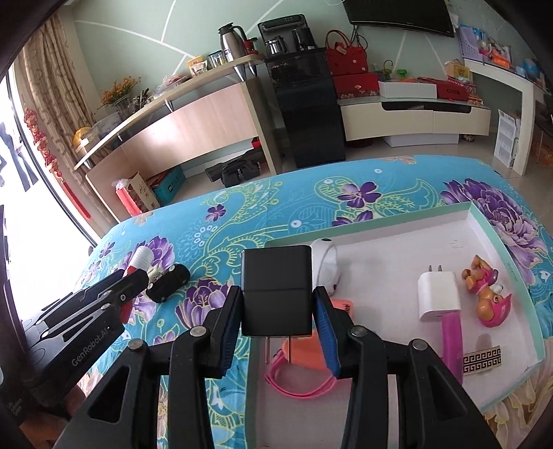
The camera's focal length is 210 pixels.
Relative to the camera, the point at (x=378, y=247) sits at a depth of 22.9 cm.
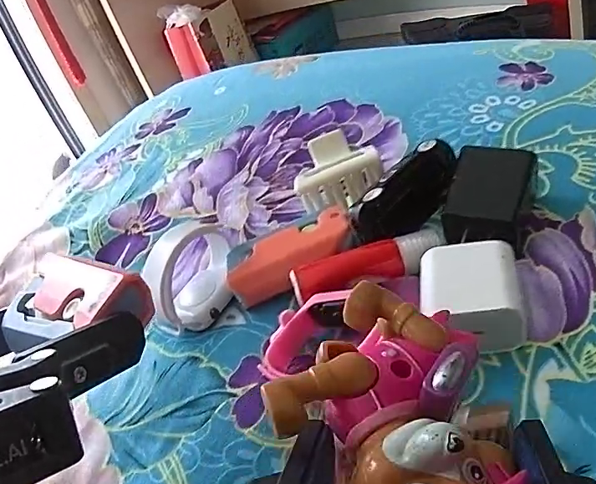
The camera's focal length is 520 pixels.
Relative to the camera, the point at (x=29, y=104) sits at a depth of 157.5 cm.
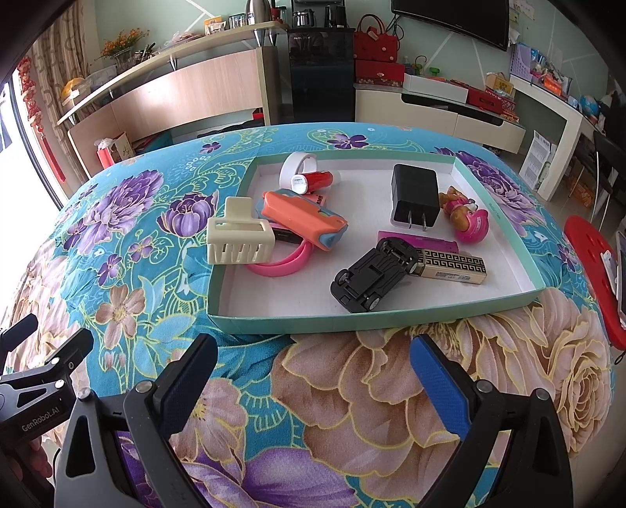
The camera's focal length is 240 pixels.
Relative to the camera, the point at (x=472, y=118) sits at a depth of 102.0 cm.
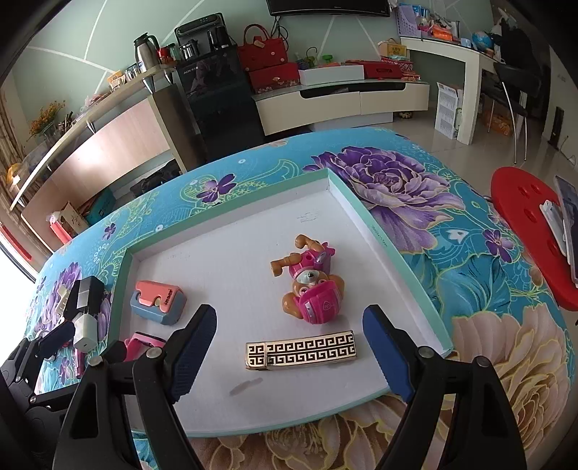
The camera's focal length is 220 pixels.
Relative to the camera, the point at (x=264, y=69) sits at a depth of 99.6 cm.
